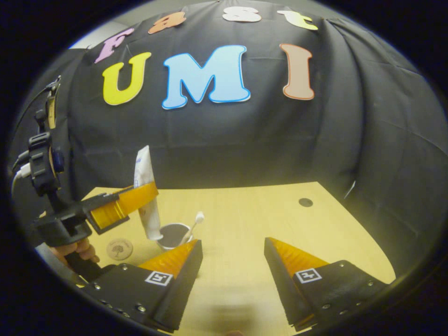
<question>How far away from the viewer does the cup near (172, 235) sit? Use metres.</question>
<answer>It's 0.292 metres away.</answer>
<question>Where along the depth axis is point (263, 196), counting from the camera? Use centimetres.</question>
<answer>51.6 centimetres or so.</answer>
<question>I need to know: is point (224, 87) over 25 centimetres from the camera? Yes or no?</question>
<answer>Yes.</answer>
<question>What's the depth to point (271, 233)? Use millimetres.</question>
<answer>Its depth is about 349 millimetres.</answer>
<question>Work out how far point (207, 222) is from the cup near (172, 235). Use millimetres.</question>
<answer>Roughly 138 millimetres in a straight line.</answer>
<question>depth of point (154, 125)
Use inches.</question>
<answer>Around 22.1 inches.</answer>
